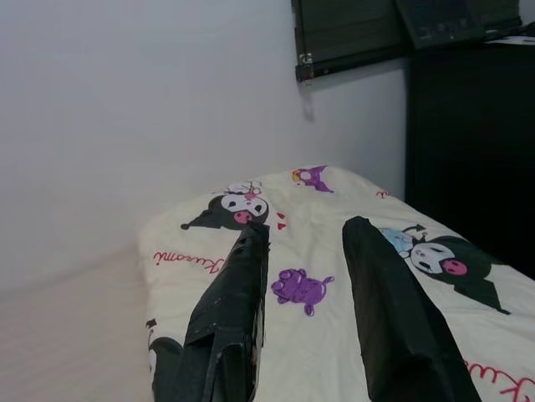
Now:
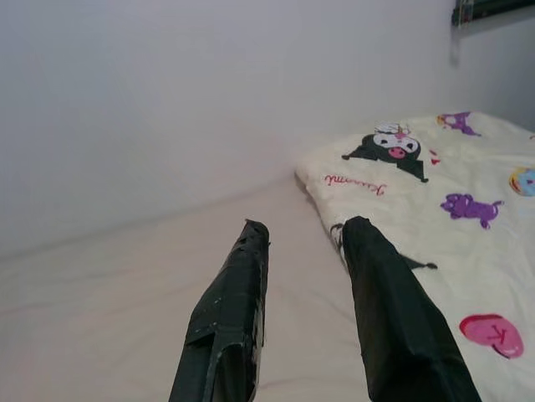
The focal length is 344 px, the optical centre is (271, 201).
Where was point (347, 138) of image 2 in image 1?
[194, 200]
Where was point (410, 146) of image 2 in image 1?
[258, 208]
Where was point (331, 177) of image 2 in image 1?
[161, 255]
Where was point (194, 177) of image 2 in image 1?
[3, 260]
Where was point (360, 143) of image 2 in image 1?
[206, 207]
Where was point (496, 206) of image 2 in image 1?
[326, 284]
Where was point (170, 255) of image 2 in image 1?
out of view
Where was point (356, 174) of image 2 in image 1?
[192, 248]
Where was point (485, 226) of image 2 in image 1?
[309, 312]
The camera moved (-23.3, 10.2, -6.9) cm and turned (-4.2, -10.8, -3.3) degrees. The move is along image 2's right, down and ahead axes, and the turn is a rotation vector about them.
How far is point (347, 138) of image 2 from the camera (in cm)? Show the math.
In image 1: (194, 200)
Lens distortion: small
With the camera's turn undone = (194, 200) rotated by (4.2, 10.8, 3.3) degrees = (261, 172)
Shift in x = 261 − 347 = -86 px
Pixels from centre = 261 − 271 = -10 px
Depth = (focal length × move right − pixels from centre × move ahead) ÷ shift = (344 × (-23.3) − (-10) × (-6.9)) ÷ (-86) = (-8015.2 − 69) ÷ (-86) = -8084.2 ÷ (-86) = 94.0 cm
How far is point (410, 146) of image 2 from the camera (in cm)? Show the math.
In image 1: (258, 208)
Lens distortion: small
With the camera's turn undone = (258, 208) rotated by (4.2, 10.8, 3.3) degrees = (324, 184)
Shift in x = 324 − 410 = -86 px
Pixels from centre = 324 − 271 = 53 px
Depth = (focal length × move right − pixels from centre × move ahead) ÷ shift = (344 × (-23.3) − 53 × (-6.9)) ÷ (-86) = (-8015.2 − (-365.7)) ÷ (-86) = -7649.5 ÷ (-86) = 88.9 cm
